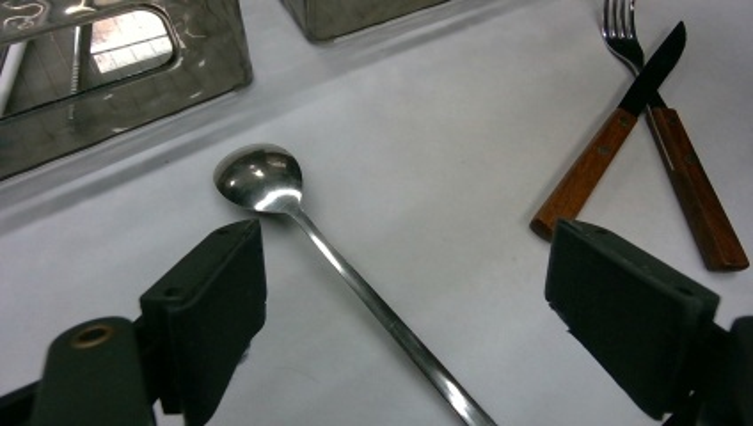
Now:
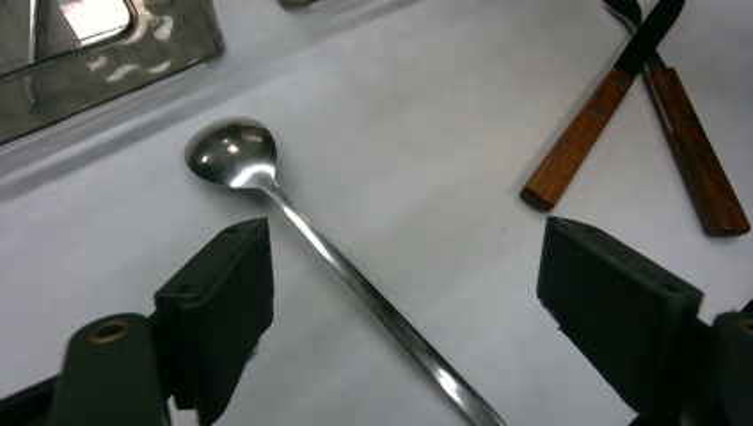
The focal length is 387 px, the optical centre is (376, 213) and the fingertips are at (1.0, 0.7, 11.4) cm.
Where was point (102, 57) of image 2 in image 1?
[140, 86]
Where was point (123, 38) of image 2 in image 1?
[164, 68]
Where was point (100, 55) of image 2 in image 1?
[139, 84]
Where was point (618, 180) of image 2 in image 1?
[623, 214]
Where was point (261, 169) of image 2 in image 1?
[287, 194]
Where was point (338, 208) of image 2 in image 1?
[358, 233]
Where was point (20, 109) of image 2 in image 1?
[63, 132]
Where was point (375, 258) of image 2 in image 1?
[393, 283]
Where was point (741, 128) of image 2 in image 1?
[738, 168]
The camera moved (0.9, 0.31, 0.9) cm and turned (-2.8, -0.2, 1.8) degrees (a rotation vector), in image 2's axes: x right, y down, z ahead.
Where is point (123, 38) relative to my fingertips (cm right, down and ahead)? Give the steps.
Match in image 1: (164, 68)
Lens distortion: small
With the camera's turn undone = (164, 68) rotated by (2.8, 0.2, -1.8) degrees = (157, 53)
Parallax in x = 157 - 123 = 34 px
Pixels from centre = 157 - 376 = -219 px
Depth = (focal length * move right - pixels from centre * move ahead) / parallax = (387 * 0.9 - (-219) * 0.9) / 34 = (348.3 - (-197.1)) / 34 = 545.4 / 34 = 16.0 cm
Right of the camera ~ -10.6 cm
Down from the camera ~ -7.4 cm
From the fingertips = (right, down, depth) - fingertips = (-10.6, -7.4, 16.0) - (1.0, 0.7, 11.4) = (-11.6, -8.1, 4.6) cm
Between the fingers? no
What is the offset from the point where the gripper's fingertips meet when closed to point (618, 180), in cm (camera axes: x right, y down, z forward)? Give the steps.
Match in image 1: (623, 214)
Lens distortion: small
With the camera's turn undone = (623, 214) rotated by (2.8, 0.2, -1.8) degrees = (625, 187)
Parallax in x = 625 - 618 = 7 px, too small to triangulate
Depth by eye ~ 19.1 cm
Right of the camera ~ 12.1 cm
Down from the camera ~ -1.7 cm
From the fingertips = (right, down, depth) - fingertips = (12.1, -1.7, 19.1) - (1.0, 0.7, 11.4) = (11.1, -2.4, 7.7) cm
Between the fingers? no
